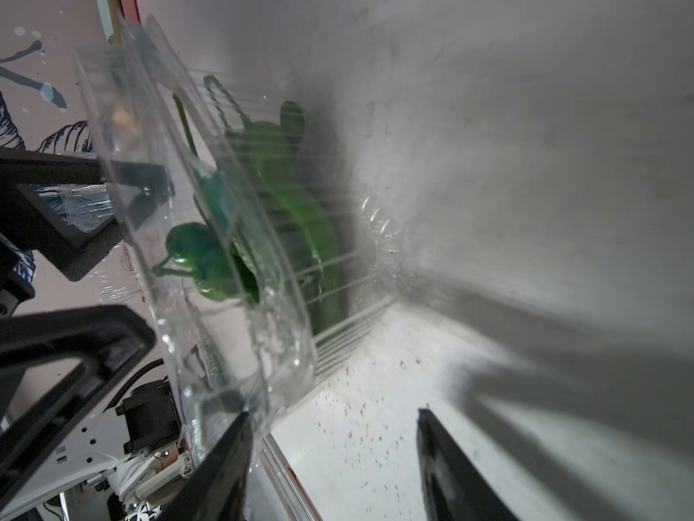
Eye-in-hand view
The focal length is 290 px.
### How far does the surface at x=366, y=26 lie from the point of view of this shot? Answer in mm. No need to be exact.
87

### Which one's further back, the surface at x=164, y=421 or the surface at x=442, y=64?
surface at x=164, y=421

### please estimate depth for the surface at x=427, y=57
Answer in mm. No need to be exact.
75

### Distance, the surface at x=442, y=64 to the surface at x=403, y=485? Answer in mm. No need to be exact.
159

### Say the depth of the surface at x=134, y=426. Answer in mm. No need to be exact.
385

### Estimate how far from the lens the surface at x=403, y=485 is. Answer in mm. No need to be exact.
139

### depth of the surface at x=44, y=190
Answer in mm. No need to be exact.
134

